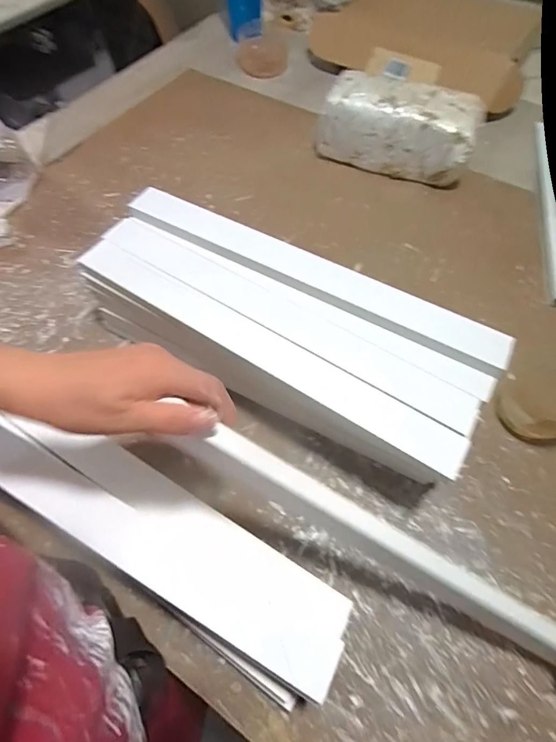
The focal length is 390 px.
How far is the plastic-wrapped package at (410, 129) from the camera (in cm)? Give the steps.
Endpoints: (320, 110), (475, 143)
Physical size ≈ 25.5 cm
Apparent size = √((475 − 320)² + (143 − 110)²) = 158 px
Distance = focal length × physical size ÷ apparent size = 390 × 25.5 ÷ 158 = 62.9 cm
